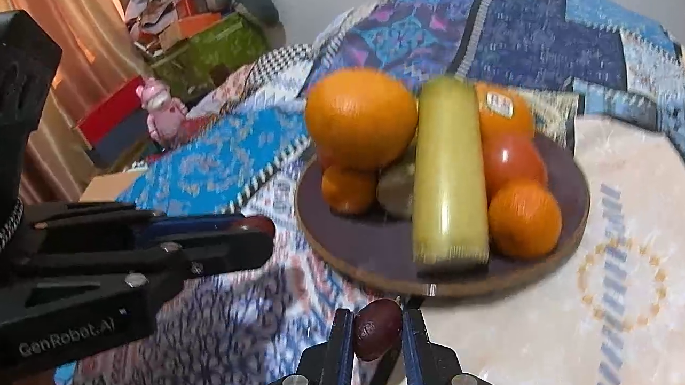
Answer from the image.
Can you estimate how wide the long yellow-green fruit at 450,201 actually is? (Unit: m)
I'd put it at 0.034 meters.
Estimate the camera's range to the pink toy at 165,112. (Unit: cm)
Somewhere near 77.5 centimeters.
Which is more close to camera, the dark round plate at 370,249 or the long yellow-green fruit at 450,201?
The nearer one is the long yellow-green fruit.
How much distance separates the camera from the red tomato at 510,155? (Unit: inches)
It's roughly 6.5 inches from the lens.
